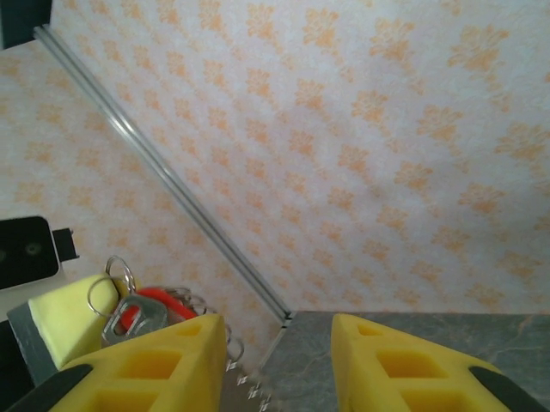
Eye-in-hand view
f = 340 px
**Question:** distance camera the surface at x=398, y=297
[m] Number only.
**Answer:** 0.683

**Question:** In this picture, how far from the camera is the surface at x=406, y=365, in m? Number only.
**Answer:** 0.072

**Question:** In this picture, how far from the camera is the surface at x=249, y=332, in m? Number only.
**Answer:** 0.931

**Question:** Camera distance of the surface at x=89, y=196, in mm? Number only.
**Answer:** 762

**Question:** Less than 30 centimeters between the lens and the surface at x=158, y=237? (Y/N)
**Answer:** N

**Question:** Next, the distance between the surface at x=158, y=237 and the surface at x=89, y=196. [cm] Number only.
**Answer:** 18.1

